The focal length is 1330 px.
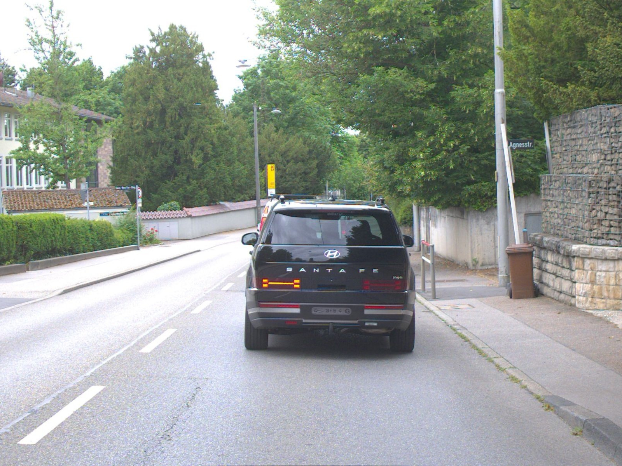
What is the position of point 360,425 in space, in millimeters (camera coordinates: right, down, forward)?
(376, 1433, 10006)

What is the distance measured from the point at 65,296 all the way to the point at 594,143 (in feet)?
39.8

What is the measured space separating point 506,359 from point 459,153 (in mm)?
18393

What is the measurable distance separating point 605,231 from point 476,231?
1485cm

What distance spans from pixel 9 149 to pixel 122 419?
71.4m

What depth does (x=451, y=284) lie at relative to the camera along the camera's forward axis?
2818 cm

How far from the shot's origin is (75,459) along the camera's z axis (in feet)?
27.0

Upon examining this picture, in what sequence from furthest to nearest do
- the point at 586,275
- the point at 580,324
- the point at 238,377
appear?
the point at 586,275, the point at 580,324, the point at 238,377

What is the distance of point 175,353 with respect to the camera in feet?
48.1

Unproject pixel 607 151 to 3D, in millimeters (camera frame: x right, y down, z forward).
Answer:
(4387, -1203, 19735)

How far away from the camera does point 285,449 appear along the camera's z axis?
8.76 m

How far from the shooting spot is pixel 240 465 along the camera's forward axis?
26.5 ft

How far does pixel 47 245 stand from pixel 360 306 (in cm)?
2918

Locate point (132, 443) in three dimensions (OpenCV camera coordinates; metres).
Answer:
(-1.19, 1.40, 8.89)

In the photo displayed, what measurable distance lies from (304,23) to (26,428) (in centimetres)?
2715

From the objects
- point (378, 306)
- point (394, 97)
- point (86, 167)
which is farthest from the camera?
point (86, 167)

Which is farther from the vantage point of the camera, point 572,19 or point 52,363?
point 572,19

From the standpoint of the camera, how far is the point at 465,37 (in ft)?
110

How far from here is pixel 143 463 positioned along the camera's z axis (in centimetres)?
820

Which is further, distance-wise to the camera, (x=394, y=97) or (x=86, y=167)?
(x=86, y=167)

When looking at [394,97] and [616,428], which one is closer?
[616,428]

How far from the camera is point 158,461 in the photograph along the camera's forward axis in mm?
8356

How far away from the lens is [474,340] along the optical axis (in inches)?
658
